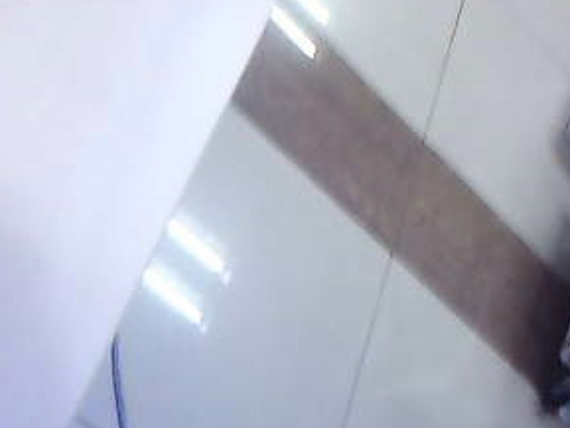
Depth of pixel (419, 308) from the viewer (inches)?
It's roughly 69.1 in from the lens.
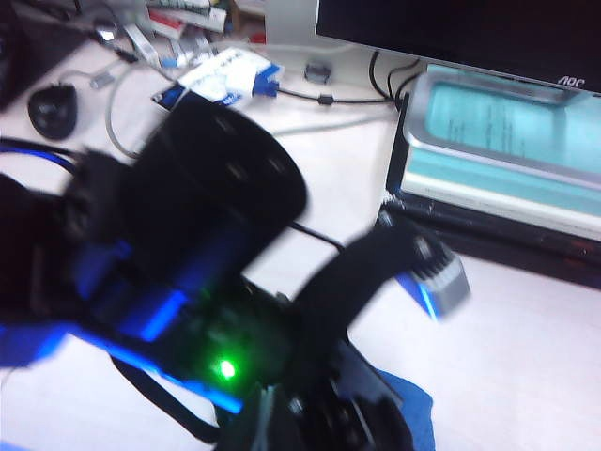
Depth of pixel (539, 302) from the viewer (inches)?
It's roughly 19.5 in from the lens.
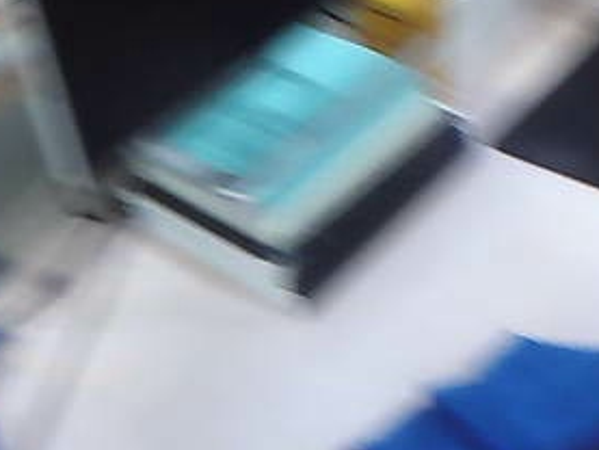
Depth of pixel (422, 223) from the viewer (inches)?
It's roughly 37.7 in from the lens.
